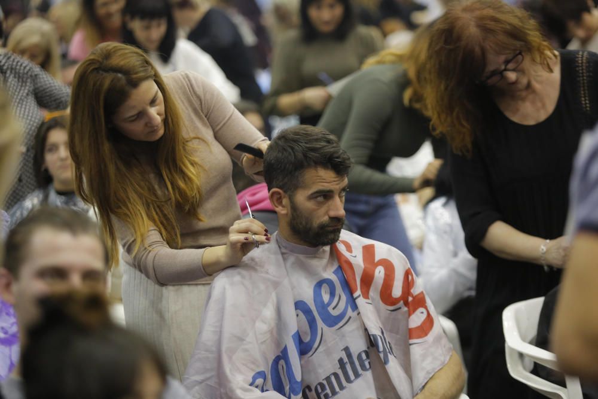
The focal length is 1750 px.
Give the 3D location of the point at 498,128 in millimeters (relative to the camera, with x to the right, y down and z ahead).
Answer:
(579, -207, 5086)

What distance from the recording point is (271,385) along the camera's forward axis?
4.23 meters

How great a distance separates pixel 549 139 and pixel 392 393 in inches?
39.5

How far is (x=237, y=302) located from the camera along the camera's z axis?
426 centimetres

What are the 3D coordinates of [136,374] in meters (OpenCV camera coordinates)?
(-0.23, 0.24, 2.44)

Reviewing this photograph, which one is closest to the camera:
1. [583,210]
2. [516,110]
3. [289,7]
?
[583,210]

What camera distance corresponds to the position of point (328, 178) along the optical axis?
4305 mm

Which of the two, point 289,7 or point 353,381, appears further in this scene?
point 289,7

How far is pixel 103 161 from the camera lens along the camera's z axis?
4.51 m

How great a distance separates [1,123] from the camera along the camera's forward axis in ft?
8.80

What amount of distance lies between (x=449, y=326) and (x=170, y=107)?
1.91 m

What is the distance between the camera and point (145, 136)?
4570 mm

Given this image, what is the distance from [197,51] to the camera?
8.91 meters

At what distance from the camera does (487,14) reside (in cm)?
479

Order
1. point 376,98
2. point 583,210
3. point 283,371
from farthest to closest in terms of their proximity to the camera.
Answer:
point 376,98, point 283,371, point 583,210

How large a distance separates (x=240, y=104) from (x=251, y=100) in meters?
2.29

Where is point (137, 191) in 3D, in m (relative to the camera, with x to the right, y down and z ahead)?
(-0.42, -0.02, 4.56)

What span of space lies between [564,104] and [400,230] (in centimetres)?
156

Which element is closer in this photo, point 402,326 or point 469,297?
point 402,326

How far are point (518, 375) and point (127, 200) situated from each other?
1235 millimetres

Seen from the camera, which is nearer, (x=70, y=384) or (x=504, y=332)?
(x=70, y=384)

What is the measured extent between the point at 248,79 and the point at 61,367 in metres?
7.91

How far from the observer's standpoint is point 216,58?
33.2ft
